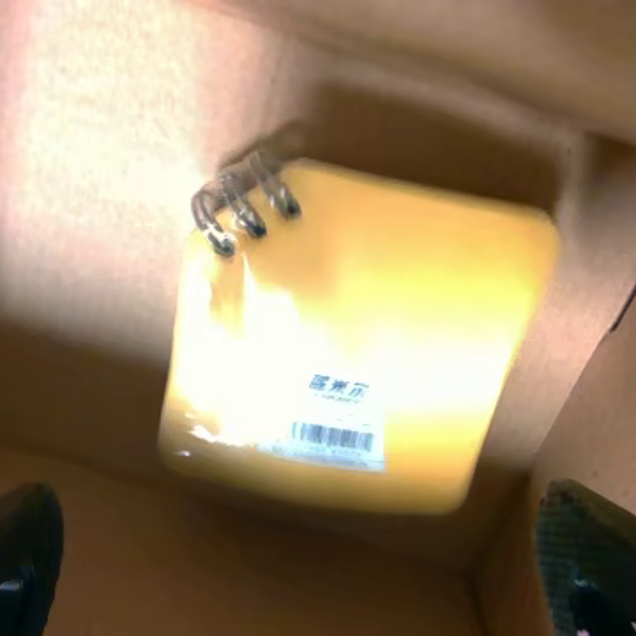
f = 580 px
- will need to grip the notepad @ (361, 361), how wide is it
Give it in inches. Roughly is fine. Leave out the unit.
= 3
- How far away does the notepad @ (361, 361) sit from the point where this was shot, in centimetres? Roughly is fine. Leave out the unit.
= 13
